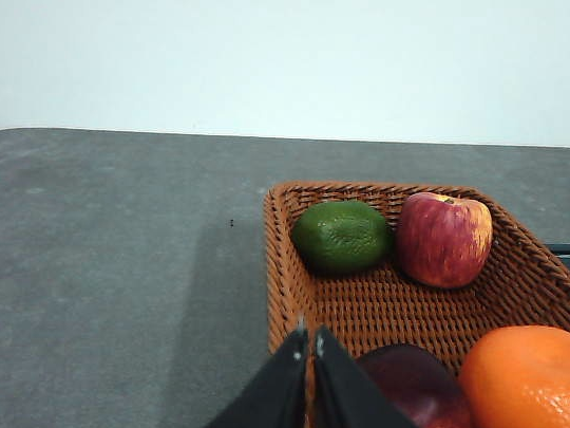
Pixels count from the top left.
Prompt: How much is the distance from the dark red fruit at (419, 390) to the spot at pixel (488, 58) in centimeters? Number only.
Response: 63.2

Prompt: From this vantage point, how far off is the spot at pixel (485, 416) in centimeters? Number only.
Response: 21.5

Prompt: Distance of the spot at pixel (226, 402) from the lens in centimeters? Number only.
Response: 27.8

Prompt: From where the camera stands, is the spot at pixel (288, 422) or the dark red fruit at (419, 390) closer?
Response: spot at pixel (288, 422)

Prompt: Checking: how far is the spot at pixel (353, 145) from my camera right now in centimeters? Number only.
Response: 72.5

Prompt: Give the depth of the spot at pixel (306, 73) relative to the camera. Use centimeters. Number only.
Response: 69.9

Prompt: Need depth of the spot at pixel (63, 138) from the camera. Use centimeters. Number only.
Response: 68.1

